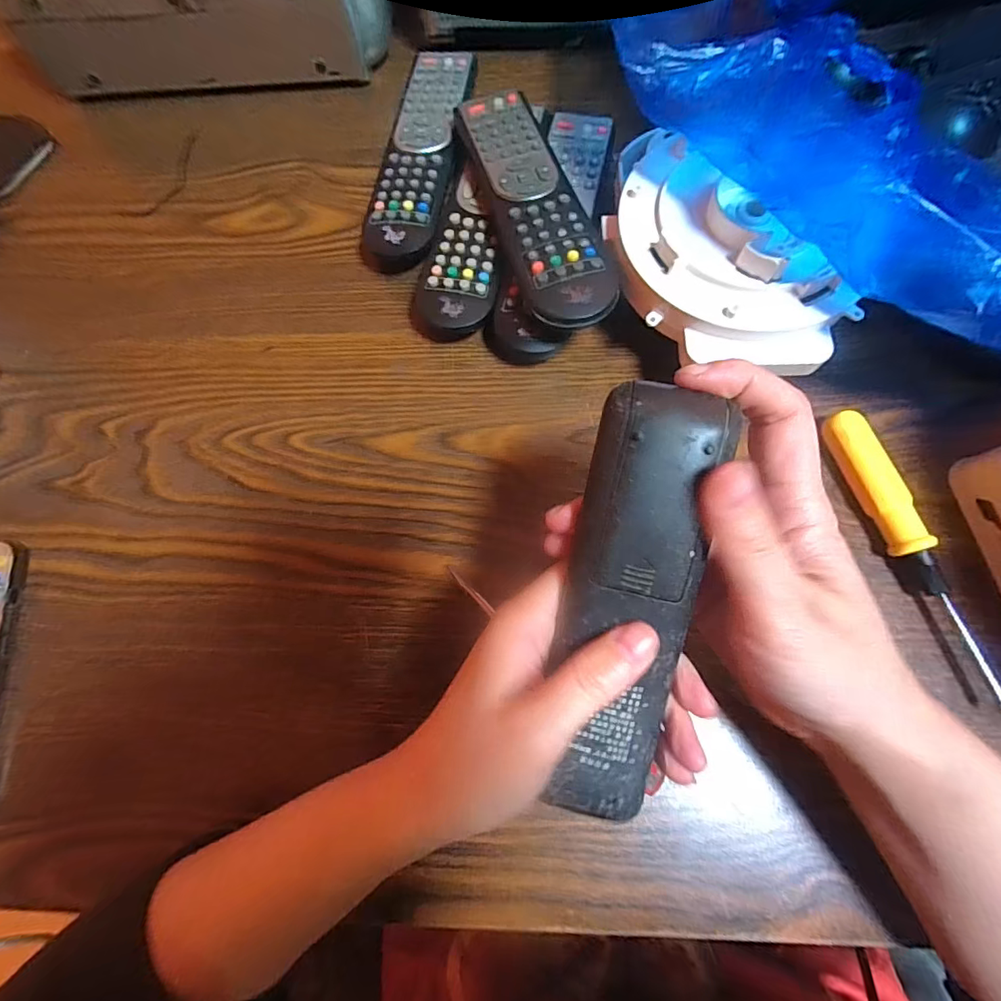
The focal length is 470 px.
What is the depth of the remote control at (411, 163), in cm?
34.0
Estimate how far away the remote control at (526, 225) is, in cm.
28.8
